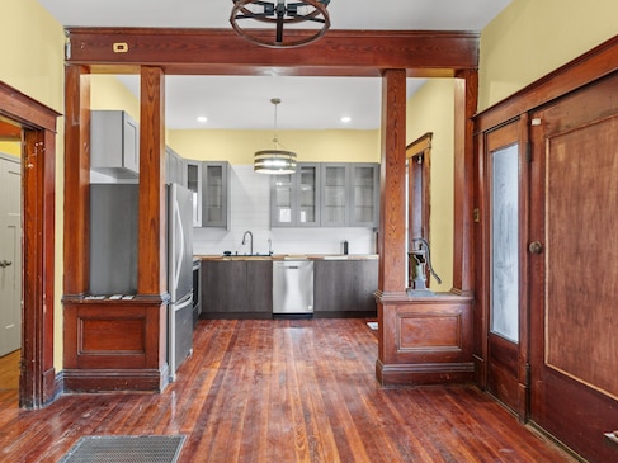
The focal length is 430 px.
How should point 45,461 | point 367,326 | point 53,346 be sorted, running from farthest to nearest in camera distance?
point 367,326, point 53,346, point 45,461

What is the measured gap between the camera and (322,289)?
20.1 feet

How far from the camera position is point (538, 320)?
2.79 meters

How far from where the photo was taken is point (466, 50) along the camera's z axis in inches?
141

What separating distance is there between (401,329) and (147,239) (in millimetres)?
2191

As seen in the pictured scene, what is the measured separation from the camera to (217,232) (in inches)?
262

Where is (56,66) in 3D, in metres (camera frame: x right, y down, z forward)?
(-1.92, -1.25, 3.18)

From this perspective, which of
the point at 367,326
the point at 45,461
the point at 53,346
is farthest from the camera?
the point at 367,326

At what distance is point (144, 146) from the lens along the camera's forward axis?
3.36 metres

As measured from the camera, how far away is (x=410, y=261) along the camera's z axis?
379cm

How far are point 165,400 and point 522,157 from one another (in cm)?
305

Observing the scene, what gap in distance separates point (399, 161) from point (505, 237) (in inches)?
39.6

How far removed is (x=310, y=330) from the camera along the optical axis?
5416 millimetres

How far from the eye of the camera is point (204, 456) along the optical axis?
7.60 feet

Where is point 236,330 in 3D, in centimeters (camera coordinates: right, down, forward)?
(-92, 126, 535)

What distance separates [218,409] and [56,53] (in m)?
2.92

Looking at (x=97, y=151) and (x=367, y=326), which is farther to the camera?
(x=367, y=326)

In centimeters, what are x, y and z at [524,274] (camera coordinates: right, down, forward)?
(143, 29, 292)

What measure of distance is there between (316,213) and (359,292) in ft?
4.40

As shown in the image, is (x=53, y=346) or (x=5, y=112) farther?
(x=53, y=346)

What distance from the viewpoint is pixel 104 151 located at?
3.52 m

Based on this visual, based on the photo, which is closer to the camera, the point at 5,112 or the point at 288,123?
the point at 5,112

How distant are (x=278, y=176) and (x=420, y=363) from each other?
3825mm
